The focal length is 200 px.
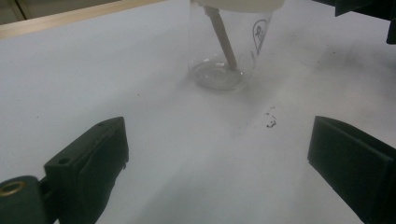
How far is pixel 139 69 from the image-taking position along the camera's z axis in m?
0.229

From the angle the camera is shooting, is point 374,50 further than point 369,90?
Yes

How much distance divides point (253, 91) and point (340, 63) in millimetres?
155

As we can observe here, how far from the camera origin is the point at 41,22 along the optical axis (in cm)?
33.6

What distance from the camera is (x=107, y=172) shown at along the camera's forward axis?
0.242 feet

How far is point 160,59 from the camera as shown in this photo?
24.6 centimetres

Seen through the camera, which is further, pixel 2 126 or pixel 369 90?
pixel 369 90

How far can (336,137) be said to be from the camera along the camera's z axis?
76 millimetres

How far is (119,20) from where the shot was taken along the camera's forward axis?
31.2cm

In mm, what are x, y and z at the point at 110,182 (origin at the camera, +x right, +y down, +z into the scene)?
(-33, 26, 76)

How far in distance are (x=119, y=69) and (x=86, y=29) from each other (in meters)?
0.114

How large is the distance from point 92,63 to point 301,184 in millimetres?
237

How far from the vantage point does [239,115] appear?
0.192 metres

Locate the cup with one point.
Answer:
(224, 51)

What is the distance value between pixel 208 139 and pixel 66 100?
0.136 m

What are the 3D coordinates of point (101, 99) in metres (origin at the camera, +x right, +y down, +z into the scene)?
(-0.092, -0.012, 0.191)

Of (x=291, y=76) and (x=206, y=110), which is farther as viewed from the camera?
(x=291, y=76)

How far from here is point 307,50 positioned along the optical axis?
0.298m
